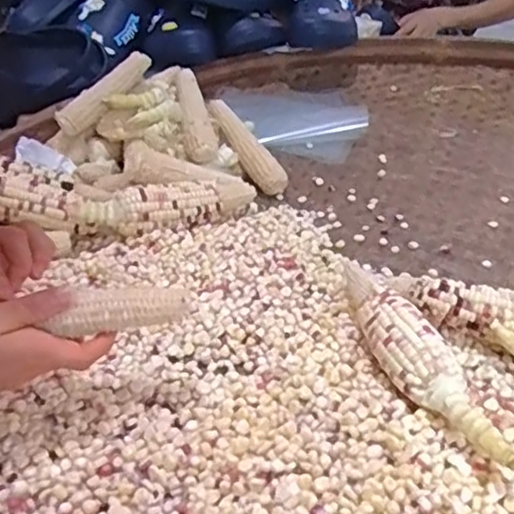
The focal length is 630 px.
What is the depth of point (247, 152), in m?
0.804
